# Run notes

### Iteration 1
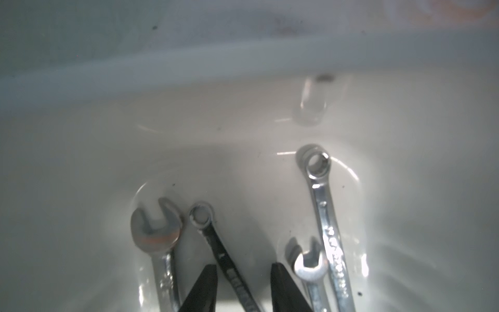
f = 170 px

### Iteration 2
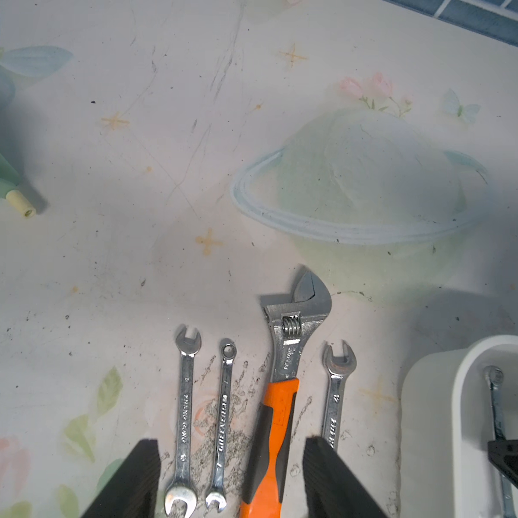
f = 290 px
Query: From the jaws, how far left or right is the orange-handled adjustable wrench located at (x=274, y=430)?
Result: Right by 31 millimetres.
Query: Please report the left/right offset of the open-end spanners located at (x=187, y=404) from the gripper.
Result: Left by 33 millimetres.
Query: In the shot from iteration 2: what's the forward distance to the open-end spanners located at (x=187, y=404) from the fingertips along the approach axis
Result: 92 millimetres.
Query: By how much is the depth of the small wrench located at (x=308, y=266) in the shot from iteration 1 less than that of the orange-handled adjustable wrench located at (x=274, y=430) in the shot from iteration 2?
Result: 115 millimetres.
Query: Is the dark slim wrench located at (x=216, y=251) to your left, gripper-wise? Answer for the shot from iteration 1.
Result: Yes.
